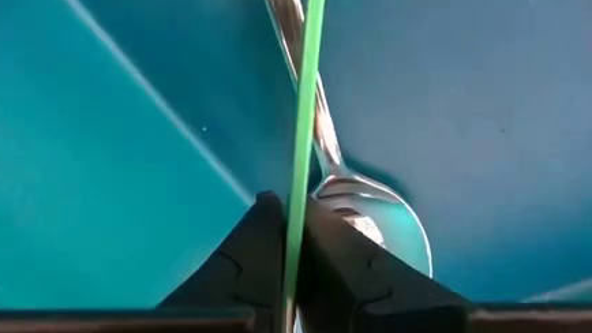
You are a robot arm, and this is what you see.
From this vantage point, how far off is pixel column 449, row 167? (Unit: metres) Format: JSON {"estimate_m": 0.131}
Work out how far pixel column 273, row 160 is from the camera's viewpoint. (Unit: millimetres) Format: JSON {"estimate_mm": 133}
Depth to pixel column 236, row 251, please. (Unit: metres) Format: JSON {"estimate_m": 0.076}
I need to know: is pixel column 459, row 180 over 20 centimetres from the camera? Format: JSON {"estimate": false}
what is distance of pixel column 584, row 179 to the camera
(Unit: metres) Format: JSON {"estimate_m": 0.136}
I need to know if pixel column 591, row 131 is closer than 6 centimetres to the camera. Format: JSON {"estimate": false}
